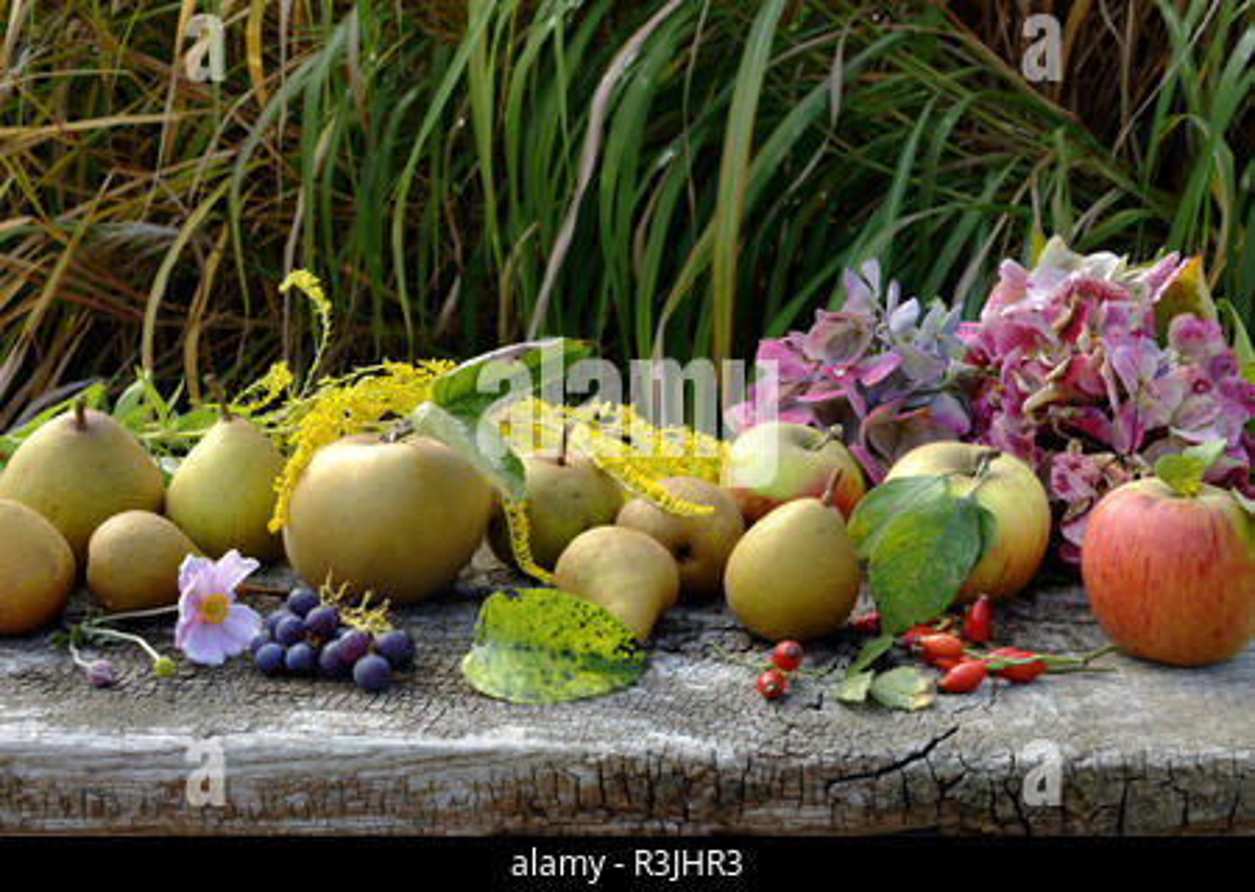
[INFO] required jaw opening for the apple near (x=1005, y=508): 2.8 in
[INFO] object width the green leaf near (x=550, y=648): 1.8 in
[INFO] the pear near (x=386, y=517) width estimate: 3.5 in
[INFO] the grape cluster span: 2.4 in
